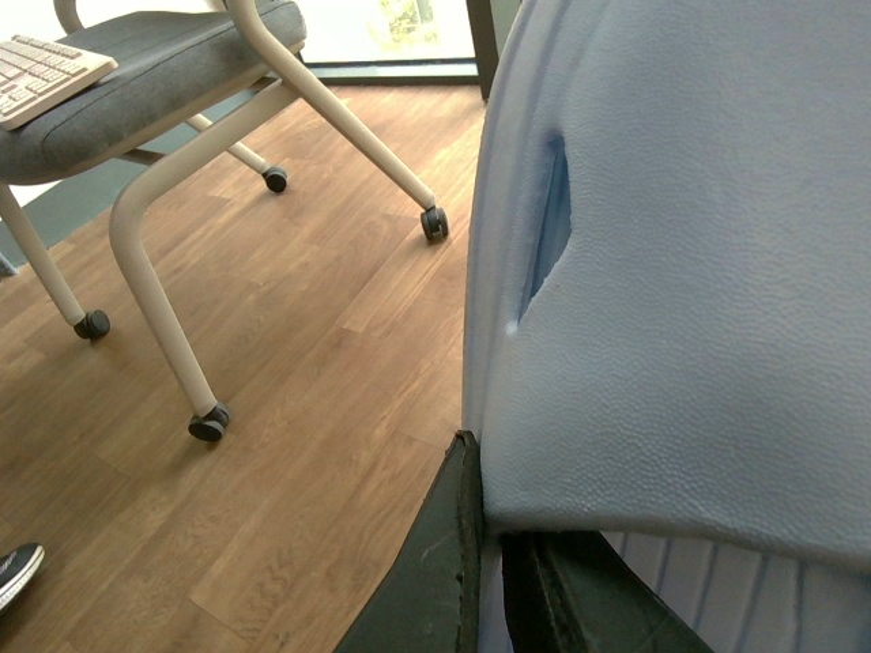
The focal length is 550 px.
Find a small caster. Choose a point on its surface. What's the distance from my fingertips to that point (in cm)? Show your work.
Where the fingertips would meet: at (482, 448), depth ≈ 10.2 cm
Small caster: at (210, 427), depth ≈ 77.7 cm
Ahead = object depth − fingertip depth = 77.7 − 10.2 = 67.5 cm
Right of the fingertips ≈ -33.1 cm
Down from the fingertips ≈ 11.3 cm
Straight-line distance = √(ahead² + right² + down²) = √(67.5² + (-33.1)² + 11.3²) = 76.0 cm
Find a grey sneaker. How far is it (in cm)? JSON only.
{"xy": [22, 565], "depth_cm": 67.8}
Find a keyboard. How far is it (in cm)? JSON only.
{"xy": [44, 74], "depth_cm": 61.8}
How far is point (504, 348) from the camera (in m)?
0.079
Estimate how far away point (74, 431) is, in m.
0.898
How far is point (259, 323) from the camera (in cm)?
97.5
